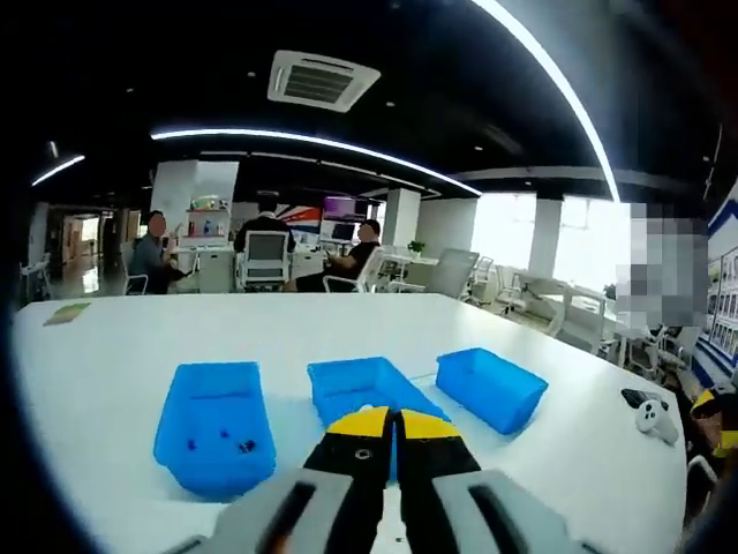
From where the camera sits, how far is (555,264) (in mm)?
3466

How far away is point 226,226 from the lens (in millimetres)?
2837

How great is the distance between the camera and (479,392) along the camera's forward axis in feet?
1.066

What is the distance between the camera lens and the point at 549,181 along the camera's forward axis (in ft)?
9.923

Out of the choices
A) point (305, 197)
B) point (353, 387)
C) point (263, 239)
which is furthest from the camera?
point (305, 197)

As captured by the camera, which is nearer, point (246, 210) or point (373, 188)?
point (246, 210)

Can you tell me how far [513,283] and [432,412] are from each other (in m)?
4.347

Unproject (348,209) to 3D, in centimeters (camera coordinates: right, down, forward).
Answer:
(-49.1, -112.2, 288.6)

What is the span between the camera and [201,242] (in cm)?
263.8

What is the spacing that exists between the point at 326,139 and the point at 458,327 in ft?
11.342

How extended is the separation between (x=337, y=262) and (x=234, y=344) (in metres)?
1.754

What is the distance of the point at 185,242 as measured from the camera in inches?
99.08

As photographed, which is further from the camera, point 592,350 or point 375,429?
point 592,350

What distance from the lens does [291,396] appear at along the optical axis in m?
0.319

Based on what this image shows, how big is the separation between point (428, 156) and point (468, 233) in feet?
5.866

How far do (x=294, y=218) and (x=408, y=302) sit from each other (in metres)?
4.541

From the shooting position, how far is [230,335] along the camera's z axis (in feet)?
1.519

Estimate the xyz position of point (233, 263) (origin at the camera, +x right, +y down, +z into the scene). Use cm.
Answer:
(-178.0, -40.9, 238.6)

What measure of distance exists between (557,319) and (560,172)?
8.325 ft

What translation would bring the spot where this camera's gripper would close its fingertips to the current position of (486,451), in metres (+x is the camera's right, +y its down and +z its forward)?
(0.128, 0.144, 0.125)

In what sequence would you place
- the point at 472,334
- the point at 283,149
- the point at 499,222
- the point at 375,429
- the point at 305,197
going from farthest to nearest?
the point at 305,197 → the point at 499,222 → the point at 283,149 → the point at 472,334 → the point at 375,429

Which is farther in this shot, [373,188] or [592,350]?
[373,188]

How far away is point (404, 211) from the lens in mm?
4866

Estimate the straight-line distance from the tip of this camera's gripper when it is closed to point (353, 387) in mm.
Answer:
245

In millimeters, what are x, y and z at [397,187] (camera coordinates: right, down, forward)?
(196, -2364, 4795)

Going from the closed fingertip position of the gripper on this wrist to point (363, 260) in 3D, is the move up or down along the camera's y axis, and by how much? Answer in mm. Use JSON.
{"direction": "up", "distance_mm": 389}

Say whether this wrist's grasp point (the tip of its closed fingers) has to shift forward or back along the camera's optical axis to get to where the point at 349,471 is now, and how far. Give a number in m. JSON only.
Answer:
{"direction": "back", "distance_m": 0.058}
